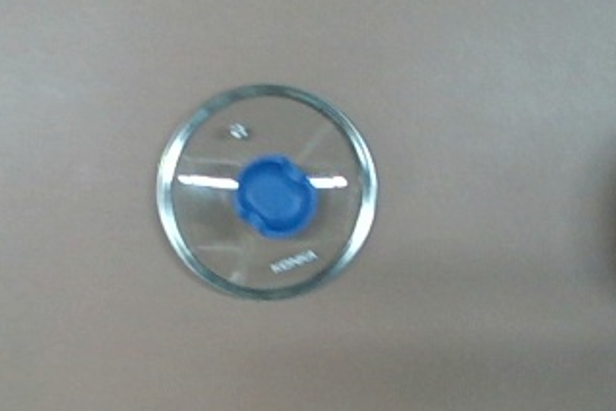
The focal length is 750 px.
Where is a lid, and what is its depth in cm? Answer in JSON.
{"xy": [266, 190], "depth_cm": 55.0}
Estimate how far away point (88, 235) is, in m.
0.611
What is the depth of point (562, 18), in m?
0.601
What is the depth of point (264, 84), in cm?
60.2
